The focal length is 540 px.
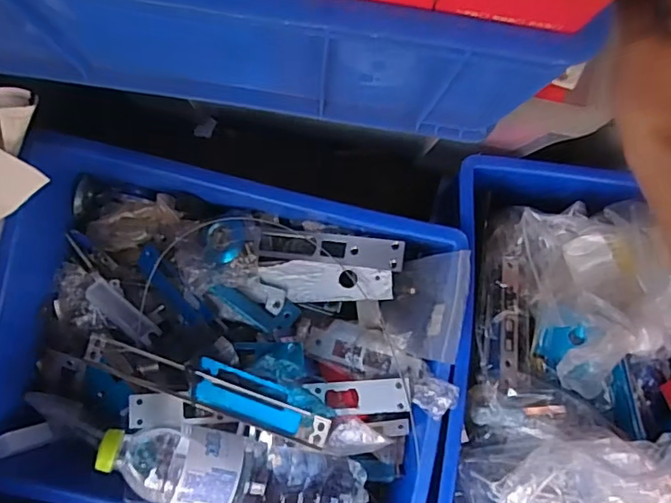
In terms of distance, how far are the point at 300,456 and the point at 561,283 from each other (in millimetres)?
296

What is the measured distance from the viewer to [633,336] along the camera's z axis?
1.456ft

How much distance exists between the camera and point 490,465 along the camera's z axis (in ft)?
1.612

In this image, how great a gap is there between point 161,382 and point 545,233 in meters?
0.404

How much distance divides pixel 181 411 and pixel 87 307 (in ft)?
0.522

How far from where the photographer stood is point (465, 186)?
20.29 inches

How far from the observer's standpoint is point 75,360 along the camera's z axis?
0.546m

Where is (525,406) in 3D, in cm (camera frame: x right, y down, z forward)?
(17.5, 14.3, 49.9)

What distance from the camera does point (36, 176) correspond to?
0.439 m

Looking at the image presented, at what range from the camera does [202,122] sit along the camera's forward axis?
0.633 meters

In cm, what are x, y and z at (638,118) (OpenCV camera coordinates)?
(15.5, -6.8, 27.8)

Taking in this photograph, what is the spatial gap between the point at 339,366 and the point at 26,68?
13.79 inches

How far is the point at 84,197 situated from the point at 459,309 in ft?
1.325

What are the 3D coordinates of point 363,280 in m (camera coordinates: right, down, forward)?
(0.027, 0.028, 0.518)

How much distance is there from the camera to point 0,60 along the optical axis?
1.160ft

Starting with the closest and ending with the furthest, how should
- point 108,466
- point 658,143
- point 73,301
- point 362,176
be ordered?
point 658,143
point 108,466
point 73,301
point 362,176

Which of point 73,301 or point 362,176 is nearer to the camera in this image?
point 73,301

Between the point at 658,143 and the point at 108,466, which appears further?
the point at 108,466

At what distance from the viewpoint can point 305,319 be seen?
1.718 ft

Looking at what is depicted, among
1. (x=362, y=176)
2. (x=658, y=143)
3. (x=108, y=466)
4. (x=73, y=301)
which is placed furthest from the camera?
(x=362, y=176)

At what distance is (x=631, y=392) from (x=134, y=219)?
51.4 centimetres

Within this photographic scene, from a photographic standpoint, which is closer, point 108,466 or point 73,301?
point 108,466

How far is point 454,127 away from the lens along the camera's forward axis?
36.4 cm
